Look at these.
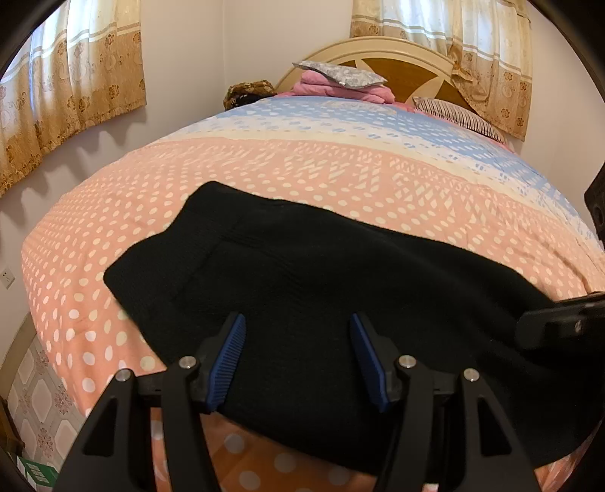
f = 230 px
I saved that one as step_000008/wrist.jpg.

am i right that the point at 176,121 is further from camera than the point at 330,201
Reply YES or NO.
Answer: YES.
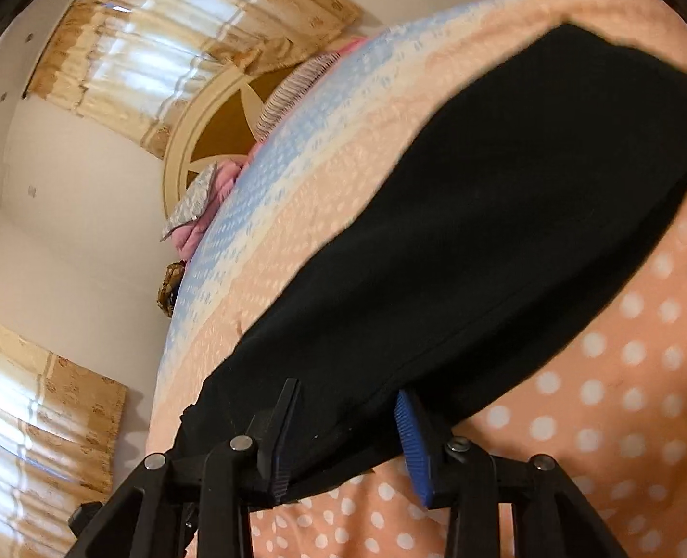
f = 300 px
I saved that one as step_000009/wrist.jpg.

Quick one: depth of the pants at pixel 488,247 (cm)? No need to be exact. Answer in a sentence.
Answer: I'd say 11 centimeters.
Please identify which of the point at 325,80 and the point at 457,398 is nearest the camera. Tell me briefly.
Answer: The point at 457,398.
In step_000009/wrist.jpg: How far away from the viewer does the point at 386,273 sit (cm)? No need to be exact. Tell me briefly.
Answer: About 13 centimeters from the camera.
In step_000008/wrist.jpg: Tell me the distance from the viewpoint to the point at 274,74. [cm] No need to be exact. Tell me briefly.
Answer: About 127 centimeters.
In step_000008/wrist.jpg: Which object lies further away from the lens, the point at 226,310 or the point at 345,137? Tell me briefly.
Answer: The point at 345,137, by depth.
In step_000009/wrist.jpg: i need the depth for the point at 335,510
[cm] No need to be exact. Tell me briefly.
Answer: Depth: 11 centimeters.
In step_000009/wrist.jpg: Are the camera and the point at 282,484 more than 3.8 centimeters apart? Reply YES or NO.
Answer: YES.
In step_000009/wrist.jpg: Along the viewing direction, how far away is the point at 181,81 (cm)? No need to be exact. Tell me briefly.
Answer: Roughly 120 centimeters from the viewpoint.
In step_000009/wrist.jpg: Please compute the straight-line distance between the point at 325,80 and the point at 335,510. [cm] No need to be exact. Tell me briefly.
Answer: Roughly 116 centimeters.
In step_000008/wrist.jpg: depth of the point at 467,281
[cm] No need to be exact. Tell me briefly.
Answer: Roughly 13 centimeters from the viewpoint.
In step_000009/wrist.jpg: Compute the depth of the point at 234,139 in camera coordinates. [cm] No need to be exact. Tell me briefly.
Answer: Approximately 144 centimeters.
